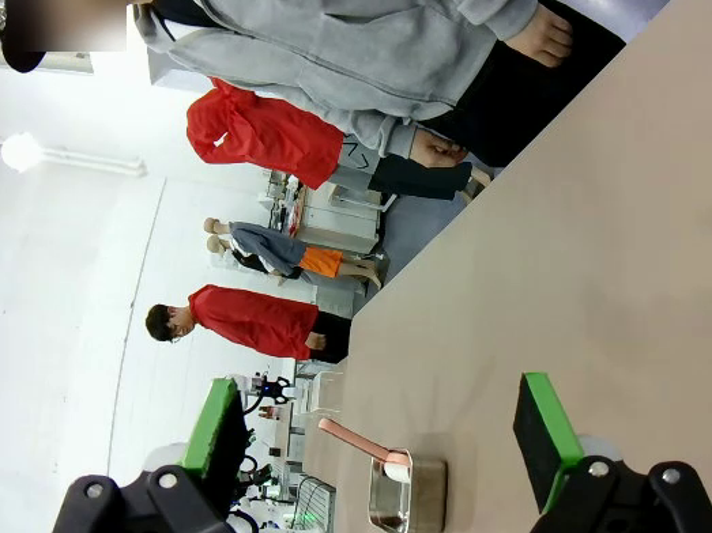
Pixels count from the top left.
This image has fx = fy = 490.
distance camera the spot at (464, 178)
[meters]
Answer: 2.65
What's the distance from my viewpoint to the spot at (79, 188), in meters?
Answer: 4.85
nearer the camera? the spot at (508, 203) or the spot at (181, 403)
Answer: spot at (508, 203)
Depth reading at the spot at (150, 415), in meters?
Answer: 4.57
